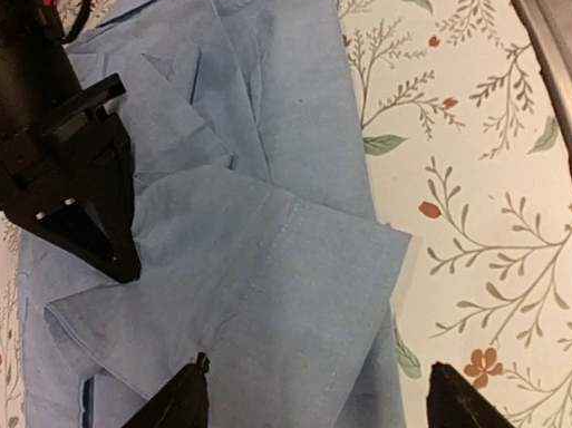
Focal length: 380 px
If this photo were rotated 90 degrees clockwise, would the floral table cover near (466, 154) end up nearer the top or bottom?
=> bottom
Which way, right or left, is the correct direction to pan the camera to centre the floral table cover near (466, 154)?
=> right
